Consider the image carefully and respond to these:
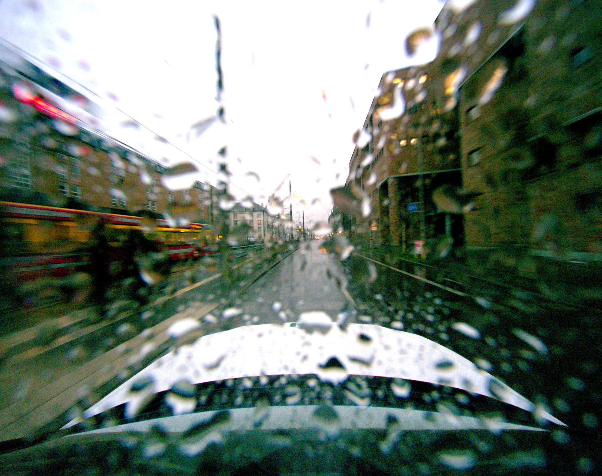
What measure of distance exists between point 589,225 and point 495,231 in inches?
219

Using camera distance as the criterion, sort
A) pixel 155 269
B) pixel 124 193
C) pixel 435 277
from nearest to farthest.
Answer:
pixel 155 269 → pixel 435 277 → pixel 124 193

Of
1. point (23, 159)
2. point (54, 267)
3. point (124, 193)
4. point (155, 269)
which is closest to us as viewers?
point (23, 159)

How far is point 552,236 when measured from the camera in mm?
11732

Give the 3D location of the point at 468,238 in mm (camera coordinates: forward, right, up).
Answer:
(18074, 13075, -169)

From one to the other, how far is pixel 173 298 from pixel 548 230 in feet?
57.4

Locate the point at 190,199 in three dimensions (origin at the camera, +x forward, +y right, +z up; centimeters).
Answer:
(6305, -3208, 1030)

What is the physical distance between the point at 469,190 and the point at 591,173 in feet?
24.8

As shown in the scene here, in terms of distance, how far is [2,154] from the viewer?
95.5 inches

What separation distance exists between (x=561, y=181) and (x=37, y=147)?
18117 mm

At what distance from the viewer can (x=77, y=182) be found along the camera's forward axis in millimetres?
33736

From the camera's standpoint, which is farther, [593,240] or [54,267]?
[593,240]

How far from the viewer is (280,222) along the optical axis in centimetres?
1979

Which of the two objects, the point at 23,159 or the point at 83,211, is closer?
the point at 23,159

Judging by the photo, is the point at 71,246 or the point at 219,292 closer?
the point at 219,292

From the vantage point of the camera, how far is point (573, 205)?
10756 millimetres

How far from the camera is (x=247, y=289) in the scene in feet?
22.9

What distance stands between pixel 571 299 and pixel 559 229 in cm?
907

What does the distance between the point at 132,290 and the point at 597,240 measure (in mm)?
17308

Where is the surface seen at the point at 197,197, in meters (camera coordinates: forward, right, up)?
(66.93, -31.87, 11.47)

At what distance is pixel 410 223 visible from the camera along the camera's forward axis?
99.6 ft

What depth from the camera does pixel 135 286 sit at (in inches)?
185

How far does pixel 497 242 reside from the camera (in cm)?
1561
